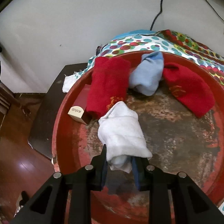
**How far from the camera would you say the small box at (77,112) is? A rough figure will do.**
Maybe 15 centimetres.

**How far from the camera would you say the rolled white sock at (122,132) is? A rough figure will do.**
Maybe 10 centimetres.

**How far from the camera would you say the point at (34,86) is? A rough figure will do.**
Maybe 98 centimetres.

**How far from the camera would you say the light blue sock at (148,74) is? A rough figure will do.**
Maybe 15 centimetres.

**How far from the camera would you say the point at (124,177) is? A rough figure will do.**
Maybe 13 centimetres.

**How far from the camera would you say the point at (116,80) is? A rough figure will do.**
Maybe 14 centimetres.

